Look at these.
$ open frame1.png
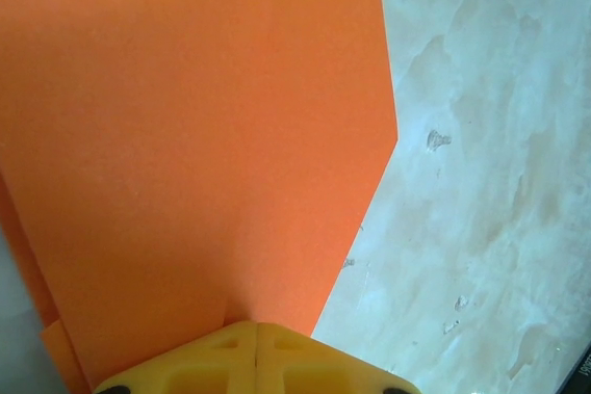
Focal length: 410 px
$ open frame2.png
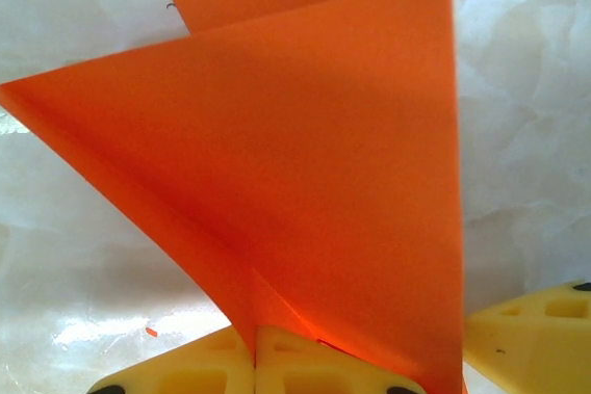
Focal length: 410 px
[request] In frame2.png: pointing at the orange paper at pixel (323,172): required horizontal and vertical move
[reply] right: 1.3 cm / up: 4.0 cm
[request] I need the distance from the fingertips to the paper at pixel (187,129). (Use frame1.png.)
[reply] 5.2 cm
